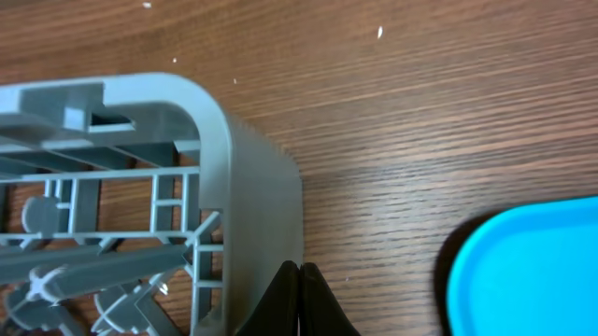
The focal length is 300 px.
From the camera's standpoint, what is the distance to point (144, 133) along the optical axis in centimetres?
12.0

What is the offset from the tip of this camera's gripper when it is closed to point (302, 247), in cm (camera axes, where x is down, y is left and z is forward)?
(1.1, -0.2, 7.7)

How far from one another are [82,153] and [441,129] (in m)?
0.193

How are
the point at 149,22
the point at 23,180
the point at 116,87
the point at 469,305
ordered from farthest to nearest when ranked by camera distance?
the point at 149,22 → the point at 23,180 → the point at 469,305 → the point at 116,87

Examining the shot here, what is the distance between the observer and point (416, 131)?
180 mm

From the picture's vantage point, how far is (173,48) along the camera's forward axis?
0.707ft

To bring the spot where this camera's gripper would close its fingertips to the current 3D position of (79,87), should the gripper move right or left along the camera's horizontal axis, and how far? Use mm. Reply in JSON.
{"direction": "left", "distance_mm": 70}

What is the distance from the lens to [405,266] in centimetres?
16.9

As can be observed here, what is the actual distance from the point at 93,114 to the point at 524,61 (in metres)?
0.224

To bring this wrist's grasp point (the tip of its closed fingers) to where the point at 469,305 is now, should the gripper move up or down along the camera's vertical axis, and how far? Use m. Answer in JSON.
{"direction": "down", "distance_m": 0.038}

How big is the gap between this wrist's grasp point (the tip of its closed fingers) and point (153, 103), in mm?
70

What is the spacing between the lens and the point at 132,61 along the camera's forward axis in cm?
21.8

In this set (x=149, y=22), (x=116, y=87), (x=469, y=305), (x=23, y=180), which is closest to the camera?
(x=116, y=87)

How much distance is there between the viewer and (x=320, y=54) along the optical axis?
19.8 cm

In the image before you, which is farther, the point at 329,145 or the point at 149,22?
the point at 149,22

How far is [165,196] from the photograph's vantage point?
0.182 meters

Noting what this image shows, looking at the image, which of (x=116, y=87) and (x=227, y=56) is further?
(x=227, y=56)

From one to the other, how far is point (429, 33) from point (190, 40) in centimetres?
16.1

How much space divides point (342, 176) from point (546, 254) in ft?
0.370

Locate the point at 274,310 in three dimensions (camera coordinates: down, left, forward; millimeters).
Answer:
(30, 5, 63)

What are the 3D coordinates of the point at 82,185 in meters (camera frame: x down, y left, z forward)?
(0.010, 0.134, 0.185)

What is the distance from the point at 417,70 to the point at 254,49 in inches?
4.20

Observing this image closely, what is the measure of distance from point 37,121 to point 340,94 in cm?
14.9

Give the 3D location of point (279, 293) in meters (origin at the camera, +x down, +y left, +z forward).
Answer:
(0.029, 0.005, 0.071)

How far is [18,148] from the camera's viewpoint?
0.137m

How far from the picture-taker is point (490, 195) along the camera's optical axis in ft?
0.551
